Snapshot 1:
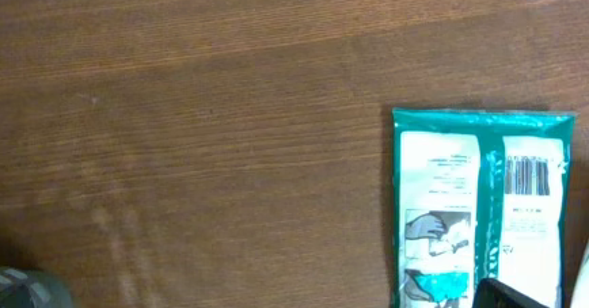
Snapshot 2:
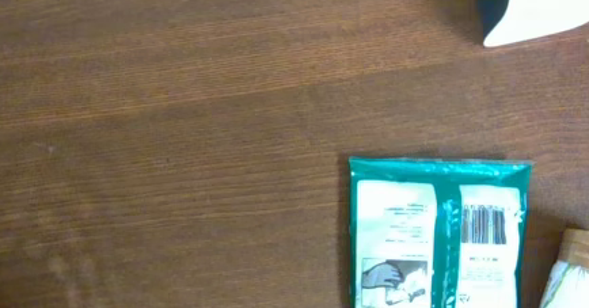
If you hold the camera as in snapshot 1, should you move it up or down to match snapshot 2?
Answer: Up.
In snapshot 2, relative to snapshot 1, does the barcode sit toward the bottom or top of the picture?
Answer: Bottom.
